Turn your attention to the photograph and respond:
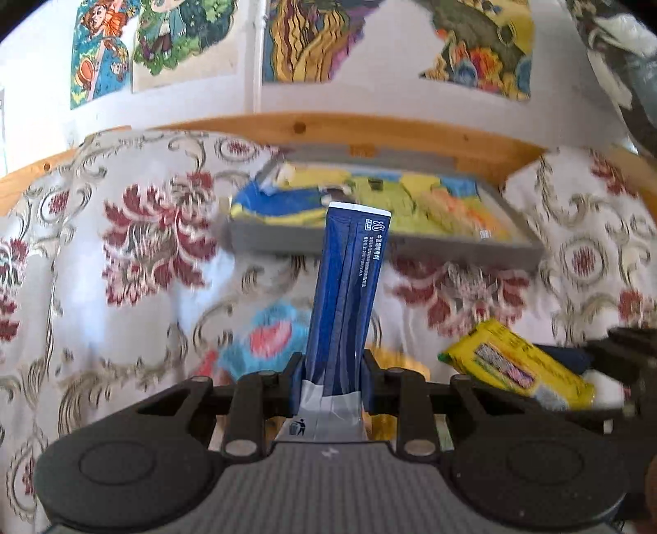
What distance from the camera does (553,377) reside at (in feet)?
0.469

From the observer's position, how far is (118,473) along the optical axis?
41 millimetres

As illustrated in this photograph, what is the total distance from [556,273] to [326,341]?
0.957ft

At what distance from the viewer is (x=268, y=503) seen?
0.043m

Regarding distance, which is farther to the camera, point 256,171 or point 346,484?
point 256,171

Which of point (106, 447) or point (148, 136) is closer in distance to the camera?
point (106, 447)

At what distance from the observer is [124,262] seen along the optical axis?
0.859 ft

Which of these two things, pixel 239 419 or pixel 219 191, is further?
pixel 219 191

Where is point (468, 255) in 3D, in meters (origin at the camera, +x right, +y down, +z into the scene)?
(0.141, -0.030, 0.291)

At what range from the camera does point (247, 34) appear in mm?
412

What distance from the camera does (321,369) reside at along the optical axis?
130mm

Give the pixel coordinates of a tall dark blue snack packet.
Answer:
(347, 299)

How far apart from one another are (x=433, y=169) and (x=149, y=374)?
0.499 m

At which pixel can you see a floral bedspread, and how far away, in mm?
[136,246], 278 mm

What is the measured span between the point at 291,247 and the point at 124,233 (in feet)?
0.617

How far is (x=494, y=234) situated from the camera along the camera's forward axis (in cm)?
29.5

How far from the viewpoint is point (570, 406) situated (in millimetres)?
123

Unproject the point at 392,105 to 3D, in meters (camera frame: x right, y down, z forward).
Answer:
(0.112, -0.328, 0.481)

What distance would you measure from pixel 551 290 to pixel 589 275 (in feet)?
0.206
